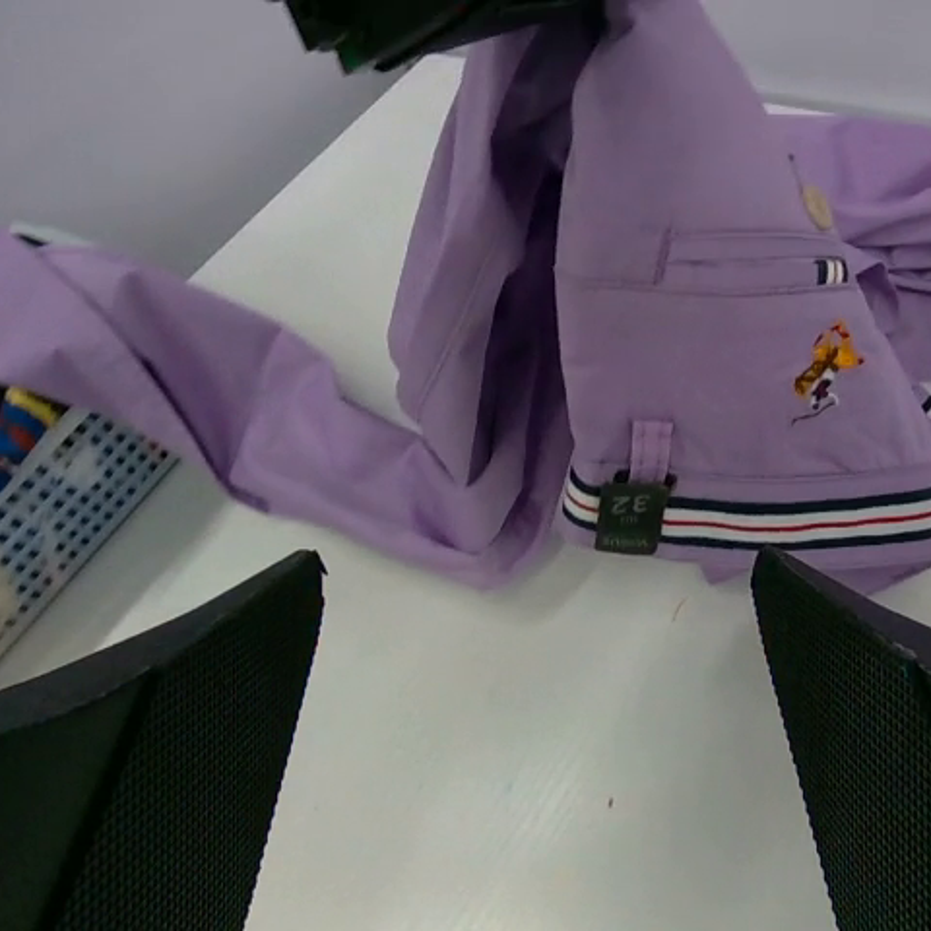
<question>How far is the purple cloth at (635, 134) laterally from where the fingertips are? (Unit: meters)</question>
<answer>right: 0.027</answer>
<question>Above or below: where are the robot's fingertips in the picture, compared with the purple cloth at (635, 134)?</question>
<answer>below</answer>
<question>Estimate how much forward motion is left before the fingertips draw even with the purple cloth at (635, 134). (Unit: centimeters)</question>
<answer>11.7</answer>
